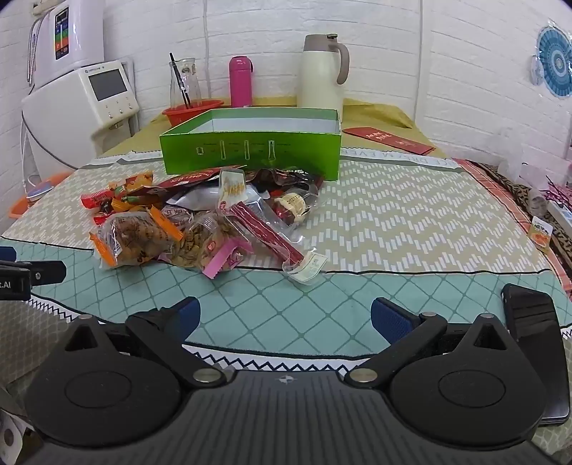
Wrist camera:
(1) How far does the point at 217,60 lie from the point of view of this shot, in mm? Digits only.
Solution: 685
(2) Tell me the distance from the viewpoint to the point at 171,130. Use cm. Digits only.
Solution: 39.1
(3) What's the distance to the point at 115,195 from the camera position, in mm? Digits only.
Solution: 309
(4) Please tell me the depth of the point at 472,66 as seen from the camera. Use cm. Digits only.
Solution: 58.3
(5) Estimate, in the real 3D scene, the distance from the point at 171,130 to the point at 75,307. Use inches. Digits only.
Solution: 12.5
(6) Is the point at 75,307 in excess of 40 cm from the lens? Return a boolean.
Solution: False
